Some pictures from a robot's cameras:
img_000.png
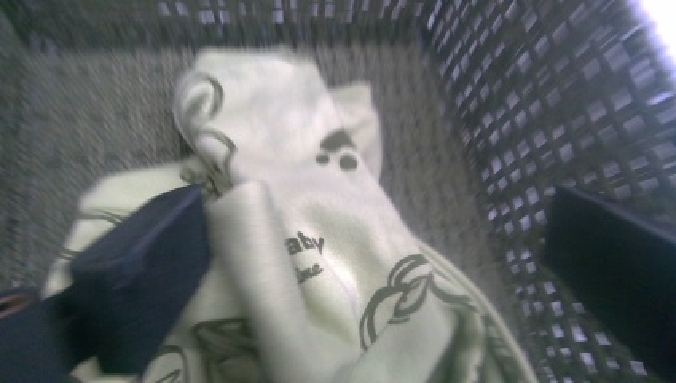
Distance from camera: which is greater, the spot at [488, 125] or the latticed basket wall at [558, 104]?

The spot at [488, 125]

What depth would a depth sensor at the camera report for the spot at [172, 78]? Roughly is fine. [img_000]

0.21 metres

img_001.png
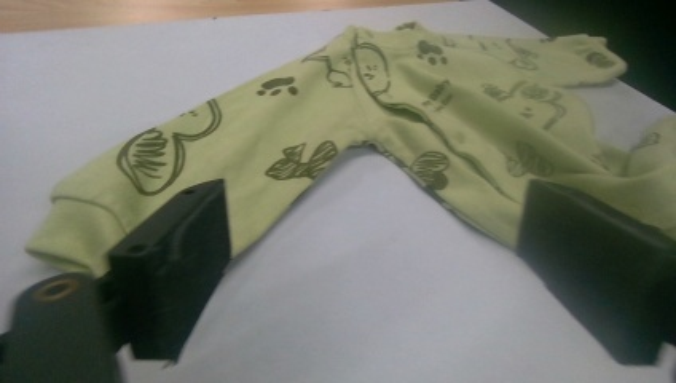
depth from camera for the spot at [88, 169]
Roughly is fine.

0.16 metres

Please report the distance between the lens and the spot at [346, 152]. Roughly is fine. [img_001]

0.23 metres

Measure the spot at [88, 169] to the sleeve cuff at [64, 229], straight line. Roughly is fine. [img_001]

0.04 metres

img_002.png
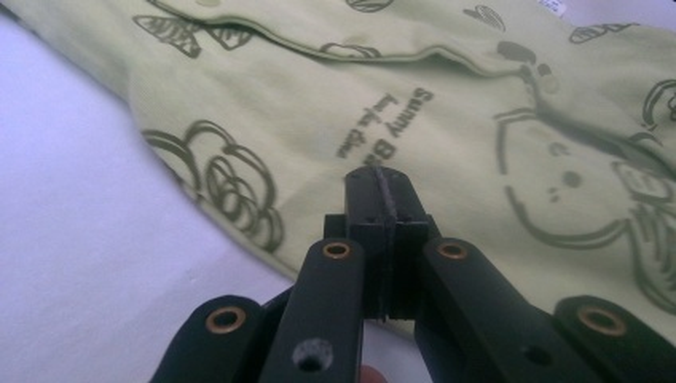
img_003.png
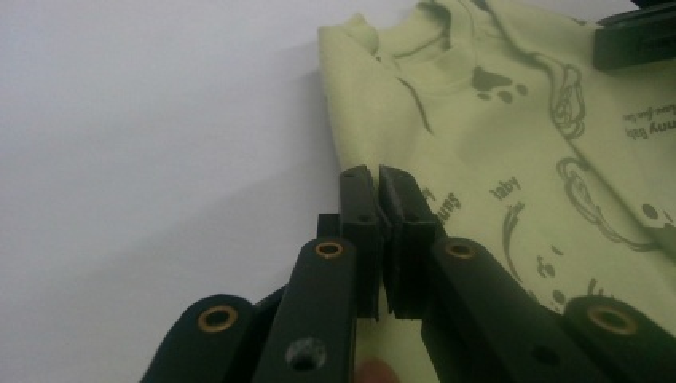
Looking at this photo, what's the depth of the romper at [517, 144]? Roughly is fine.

0.18 metres

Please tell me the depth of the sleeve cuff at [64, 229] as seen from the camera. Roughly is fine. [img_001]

0.13 metres

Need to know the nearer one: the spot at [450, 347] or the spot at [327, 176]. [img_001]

The spot at [450, 347]

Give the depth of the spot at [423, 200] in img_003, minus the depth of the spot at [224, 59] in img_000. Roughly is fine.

-0.13 metres

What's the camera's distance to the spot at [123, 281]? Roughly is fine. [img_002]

0.10 metres

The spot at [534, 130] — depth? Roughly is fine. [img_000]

0.18 metres

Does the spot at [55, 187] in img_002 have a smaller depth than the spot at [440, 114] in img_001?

Yes

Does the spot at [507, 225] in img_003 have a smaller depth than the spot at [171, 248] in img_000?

No

